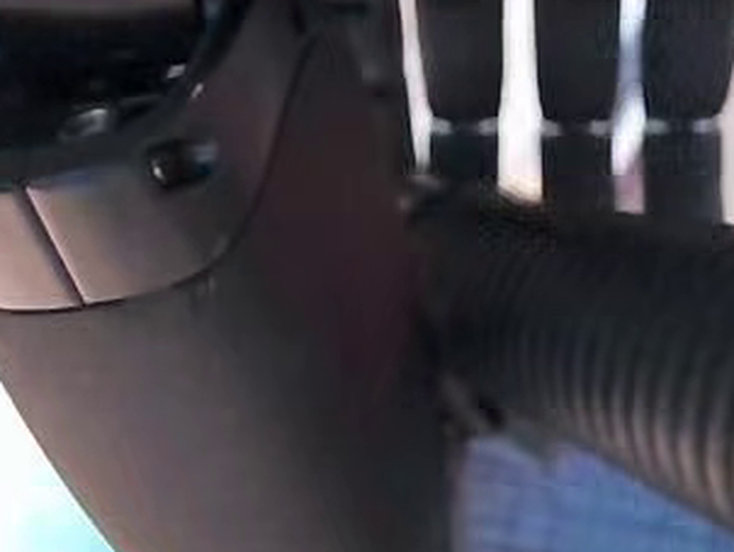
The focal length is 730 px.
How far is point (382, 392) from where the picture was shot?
0.079m

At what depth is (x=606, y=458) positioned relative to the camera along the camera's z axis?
0.263 feet

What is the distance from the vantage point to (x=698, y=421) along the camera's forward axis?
6.6cm

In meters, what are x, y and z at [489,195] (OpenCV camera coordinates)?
(0.017, -0.011, 0.101)

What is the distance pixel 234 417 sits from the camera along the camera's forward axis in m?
0.070

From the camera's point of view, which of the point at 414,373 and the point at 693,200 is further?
the point at 693,200

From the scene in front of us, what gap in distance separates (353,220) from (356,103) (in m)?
0.011

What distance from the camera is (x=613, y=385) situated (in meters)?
0.074

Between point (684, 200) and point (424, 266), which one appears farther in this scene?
point (684, 200)

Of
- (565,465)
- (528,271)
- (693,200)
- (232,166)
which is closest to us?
(232,166)

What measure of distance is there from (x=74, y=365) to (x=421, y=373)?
0.038 m

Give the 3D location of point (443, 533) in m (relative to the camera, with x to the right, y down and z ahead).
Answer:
(0.010, 0.032, 0.093)

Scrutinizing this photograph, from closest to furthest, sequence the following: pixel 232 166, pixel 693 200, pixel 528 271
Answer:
pixel 232 166 → pixel 528 271 → pixel 693 200

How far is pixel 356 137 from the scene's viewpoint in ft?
0.234

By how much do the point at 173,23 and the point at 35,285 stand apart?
2.3 centimetres

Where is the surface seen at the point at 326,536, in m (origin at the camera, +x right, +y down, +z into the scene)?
(-0.004, 0.027, 0.080)

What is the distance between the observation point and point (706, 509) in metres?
0.070

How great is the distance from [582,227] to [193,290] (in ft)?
0.150

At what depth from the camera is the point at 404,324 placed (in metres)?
0.083

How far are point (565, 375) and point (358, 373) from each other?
0.023m

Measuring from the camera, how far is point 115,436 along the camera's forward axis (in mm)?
71

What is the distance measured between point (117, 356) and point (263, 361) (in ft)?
0.038

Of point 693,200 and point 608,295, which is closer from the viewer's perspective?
point 608,295
